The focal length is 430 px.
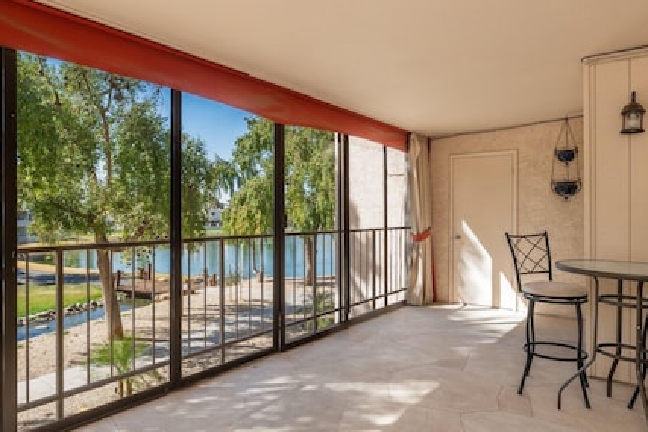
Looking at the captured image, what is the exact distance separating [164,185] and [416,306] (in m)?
3.55

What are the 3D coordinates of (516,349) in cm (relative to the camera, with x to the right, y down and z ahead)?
(159, 111, 374)

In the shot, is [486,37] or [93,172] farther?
[93,172]

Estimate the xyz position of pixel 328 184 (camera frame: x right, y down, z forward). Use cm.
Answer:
(4, -47, 635)

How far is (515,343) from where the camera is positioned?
154 inches

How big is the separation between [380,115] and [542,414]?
3.07m

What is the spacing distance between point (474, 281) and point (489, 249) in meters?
0.44

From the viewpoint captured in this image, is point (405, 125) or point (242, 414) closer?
point (242, 414)

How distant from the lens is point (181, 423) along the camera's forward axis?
2282 mm

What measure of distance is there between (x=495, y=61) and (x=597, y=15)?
2.27 ft

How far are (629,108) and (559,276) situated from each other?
8.06 feet

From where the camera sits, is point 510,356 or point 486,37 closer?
point 486,37

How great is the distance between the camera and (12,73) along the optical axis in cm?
195

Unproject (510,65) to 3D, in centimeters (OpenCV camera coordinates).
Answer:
(131, -107, 314)

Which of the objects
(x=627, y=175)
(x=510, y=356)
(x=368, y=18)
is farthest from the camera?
(x=510, y=356)

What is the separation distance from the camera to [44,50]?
199cm

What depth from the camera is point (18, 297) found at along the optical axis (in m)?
2.06

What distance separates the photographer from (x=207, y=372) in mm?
2923

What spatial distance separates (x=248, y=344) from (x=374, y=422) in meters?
1.59

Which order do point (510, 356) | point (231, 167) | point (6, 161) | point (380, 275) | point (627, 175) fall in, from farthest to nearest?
point (380, 275)
point (231, 167)
point (510, 356)
point (627, 175)
point (6, 161)

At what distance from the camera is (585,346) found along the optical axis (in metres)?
3.75

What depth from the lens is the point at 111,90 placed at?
3317mm

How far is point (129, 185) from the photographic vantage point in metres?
3.27
